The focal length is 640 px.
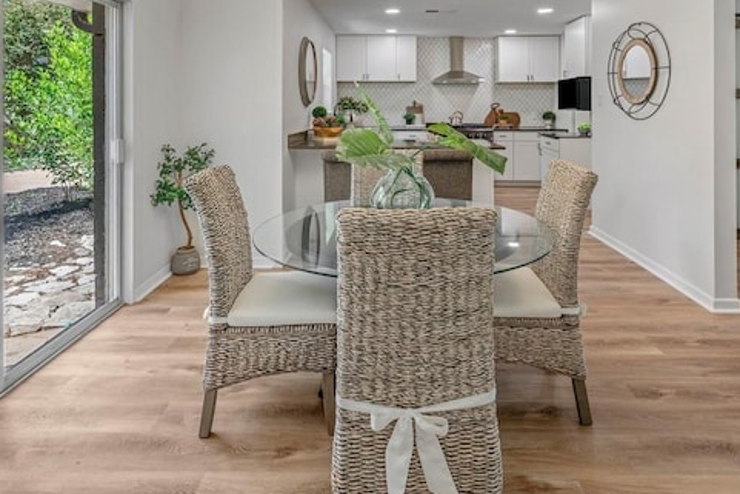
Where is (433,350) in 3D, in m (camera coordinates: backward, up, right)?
(-1.62, -0.26, 0.16)

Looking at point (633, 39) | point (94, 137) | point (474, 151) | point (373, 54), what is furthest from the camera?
point (373, 54)

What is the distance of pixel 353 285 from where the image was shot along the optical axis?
61.5 inches

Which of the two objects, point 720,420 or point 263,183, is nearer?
point 720,420

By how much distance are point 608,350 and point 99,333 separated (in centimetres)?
276

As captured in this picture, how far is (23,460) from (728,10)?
428 cm

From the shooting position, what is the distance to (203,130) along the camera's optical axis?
4964 mm

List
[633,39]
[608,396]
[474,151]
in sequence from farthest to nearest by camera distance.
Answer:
[633,39] > [608,396] > [474,151]

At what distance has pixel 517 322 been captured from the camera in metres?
2.41

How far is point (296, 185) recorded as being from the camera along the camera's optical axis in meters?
5.51

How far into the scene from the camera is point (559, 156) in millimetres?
8370

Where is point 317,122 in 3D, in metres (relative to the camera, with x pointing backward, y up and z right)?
(-5.85, 1.15, -0.48)

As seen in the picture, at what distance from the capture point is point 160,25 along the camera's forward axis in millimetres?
4477

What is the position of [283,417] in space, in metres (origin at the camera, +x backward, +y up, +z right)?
(-2.61, -0.68, -0.35)

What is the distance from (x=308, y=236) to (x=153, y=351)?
1286 mm

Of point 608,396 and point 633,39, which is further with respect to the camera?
point 633,39

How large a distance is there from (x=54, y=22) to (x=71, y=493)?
244 centimetres

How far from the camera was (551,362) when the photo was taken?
243 centimetres

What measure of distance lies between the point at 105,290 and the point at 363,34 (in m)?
6.63

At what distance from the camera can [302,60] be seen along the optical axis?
5.86 metres

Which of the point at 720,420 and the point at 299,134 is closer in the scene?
the point at 720,420

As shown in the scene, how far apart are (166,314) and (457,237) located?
9.40 ft

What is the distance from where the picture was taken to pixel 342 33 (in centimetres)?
937
